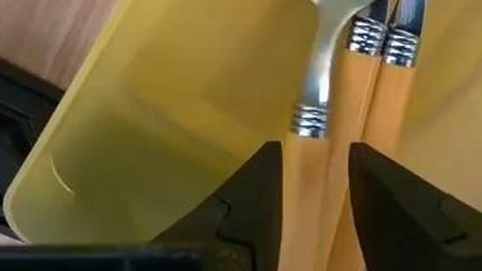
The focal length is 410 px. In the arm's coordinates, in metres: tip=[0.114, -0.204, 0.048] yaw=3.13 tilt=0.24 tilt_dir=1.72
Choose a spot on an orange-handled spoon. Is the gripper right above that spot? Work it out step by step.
Orange-handled spoon: at (329, 8)
Spot straight below the gripper: (317, 158)
Offset right in the picture ≈ 0.004 m
Offset up in the picture ≈ 0.034 m
Picture right, in the arm's axes = (cos(yaw), sin(yaw)) = (cos(3.13), sin(3.13)) = (-1.000, 0.012)
Picture up, in the arm's axes = (-sin(yaw), cos(yaw)) = (-0.012, -1.000)
Move = offset right × picture right + offset up × picture up = 0.004 × (-1.000, 0.012) + 0.034 × (-0.012, -1.000) = (-0.004, -0.034) m
Target = tip + move = (0.114, -0.204) + (-0.004, -0.034) = (0.110, -0.238) m
Length of the move = √((-0.004)² + (-0.034)²) = 0.034 m
Lined up (within 0.02 m)? 0.034 ≥ 0.02, so no
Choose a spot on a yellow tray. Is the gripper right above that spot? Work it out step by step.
Yellow tray: at (125, 96)
Spot straight below the gripper: (317, 158)
Offset right in the picture ≈ -0.069 m
Offset up in the picture ≈ -0.014 m, ignoring height (the point only appears above the landing spot because of the viewpoint)
Picture right, in the arm's axes = (cos(yaw), sin(yaw)) = (cos(3.13), sin(3.13)) = (-1.000, 0.012)
Picture up, in the arm's axes = (-sin(yaw), cos(yaw)) = (-0.012, -1.000)
Move = offset right × picture right + offset up × picture up = -0.069 × (-1.000, 0.012) + (-0.014) × (-0.012, -1.000) = (0.069, 0.013) m
Target = tip + move = (0.114, -0.204) + (0.069, 0.013) = (0.183, -0.191) m
Length of the move = √(0.069² + 0.013²) = 0.070 m
Lined up (within 0.02 m)? 0.070 ≥ 0.02, so no
